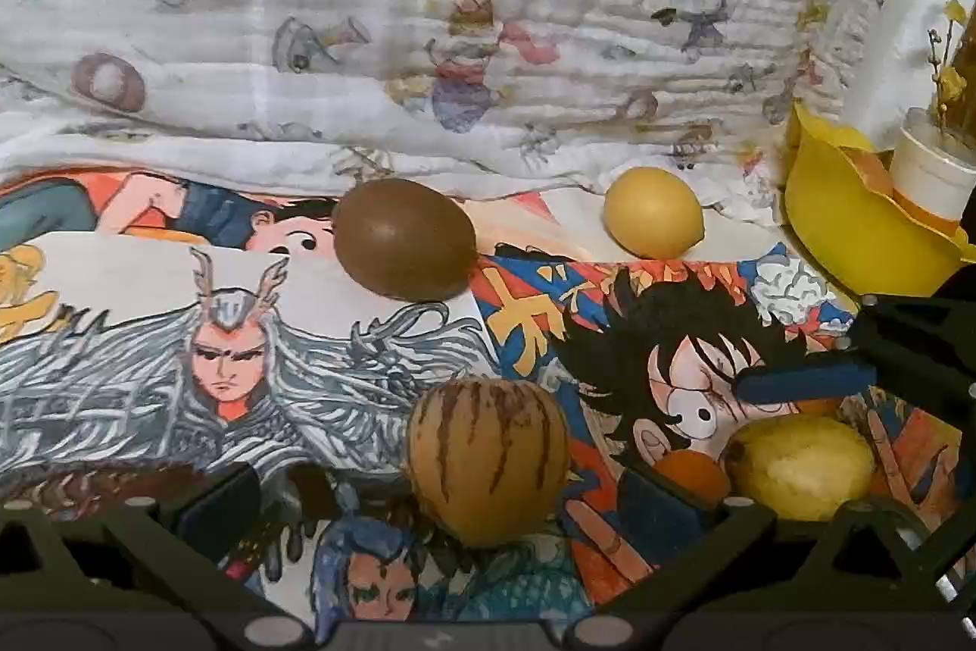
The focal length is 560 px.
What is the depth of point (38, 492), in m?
0.14
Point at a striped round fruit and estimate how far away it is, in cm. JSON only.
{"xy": [486, 440], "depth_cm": 15.6}
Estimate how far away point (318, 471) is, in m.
0.18
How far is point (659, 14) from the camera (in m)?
0.28
